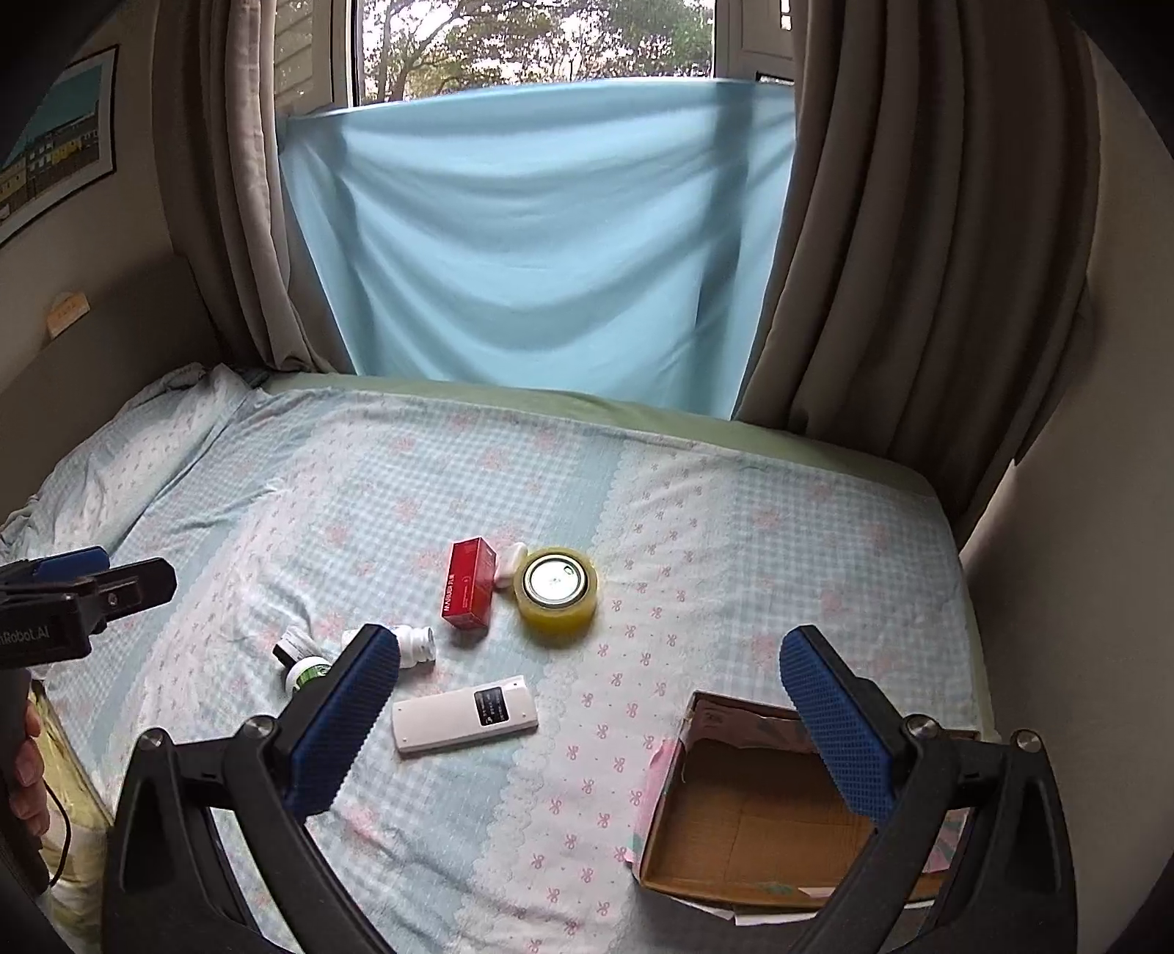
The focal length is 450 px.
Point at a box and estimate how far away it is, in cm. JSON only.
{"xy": [475, 561], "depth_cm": 51.2}
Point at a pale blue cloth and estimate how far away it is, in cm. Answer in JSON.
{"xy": [577, 236], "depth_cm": 81.1}
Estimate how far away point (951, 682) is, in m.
0.40
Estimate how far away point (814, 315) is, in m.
0.61
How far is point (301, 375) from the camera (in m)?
0.94
